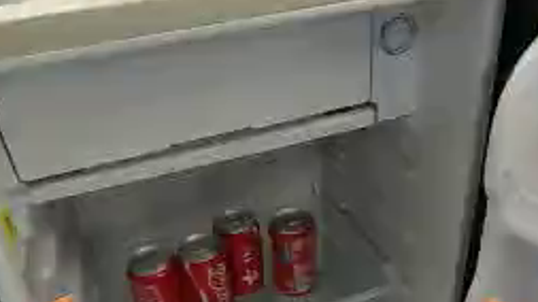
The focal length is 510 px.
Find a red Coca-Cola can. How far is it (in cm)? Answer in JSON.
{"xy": [239, 226], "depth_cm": 62.0}
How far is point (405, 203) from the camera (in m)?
0.60
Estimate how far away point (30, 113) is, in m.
0.40
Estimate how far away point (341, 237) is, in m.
0.80
